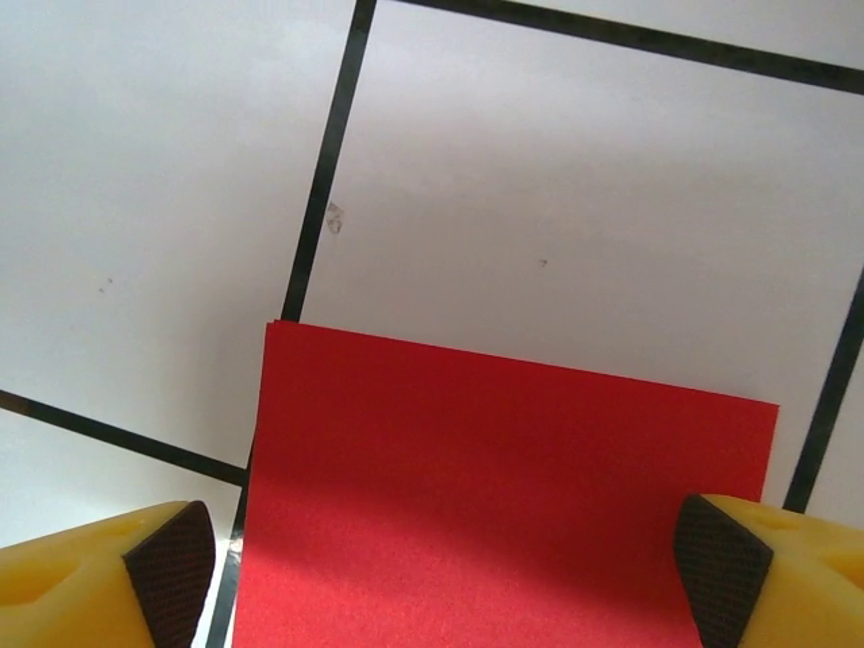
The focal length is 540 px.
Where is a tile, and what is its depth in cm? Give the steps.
Position in the image: (564, 201)
Endpoints: (337, 179), (845, 307)
Span in the image = √((845 − 337)² + (307 − 179)²) = 524 px
Physical span ≈ 9.4 cm
Depth = focal length × physical span ÷ span in the image = 540 × 9.4 ÷ 524 = 9.7 cm
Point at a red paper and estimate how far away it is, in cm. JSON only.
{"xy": [448, 498], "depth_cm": 10.4}
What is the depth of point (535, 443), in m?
0.101
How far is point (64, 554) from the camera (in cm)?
7.2
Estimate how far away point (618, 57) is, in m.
0.094
